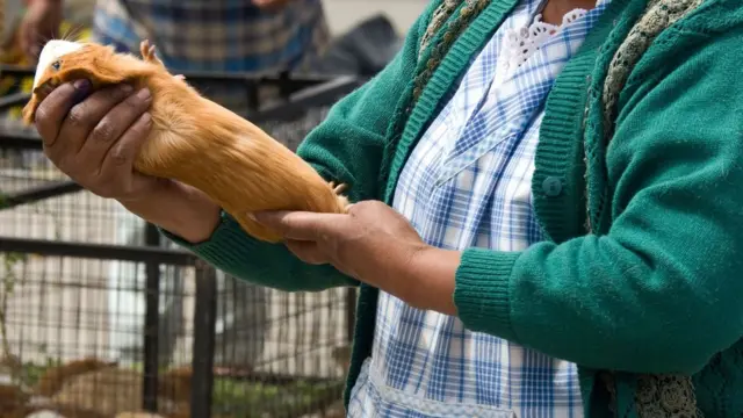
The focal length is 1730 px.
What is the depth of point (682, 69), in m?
1.332
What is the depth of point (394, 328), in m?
1.543
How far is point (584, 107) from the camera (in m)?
1.405
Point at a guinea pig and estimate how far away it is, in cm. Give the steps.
Position in the image: (195, 136)
Opposite edges: (44, 48), (341, 213)
Span in the image = sqrt((341 - 44)**2 + (213 - 48)**2) = 340 px
Real span ~ 29.0 cm
Distance = focal length * real span / span in the image = 1730 * 29.0 / 340 = 147.6 cm
